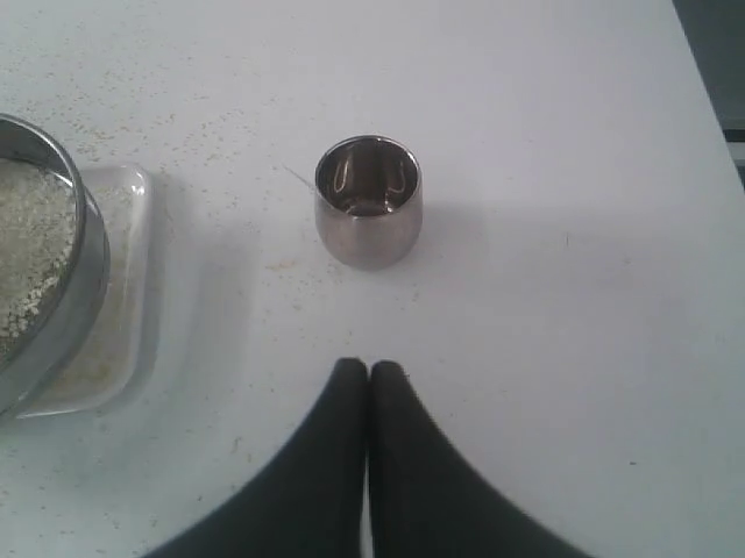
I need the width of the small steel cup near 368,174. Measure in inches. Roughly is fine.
3 inches.

